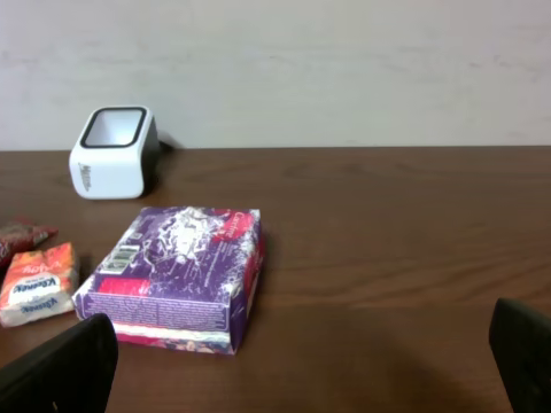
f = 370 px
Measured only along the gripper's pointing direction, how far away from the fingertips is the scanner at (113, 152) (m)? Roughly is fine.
0.36 meters
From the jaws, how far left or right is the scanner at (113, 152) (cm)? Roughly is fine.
Left by 22 centimeters
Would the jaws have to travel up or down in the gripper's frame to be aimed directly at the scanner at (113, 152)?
Down
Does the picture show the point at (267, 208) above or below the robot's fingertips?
Above
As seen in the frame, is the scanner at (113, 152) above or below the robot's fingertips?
Above
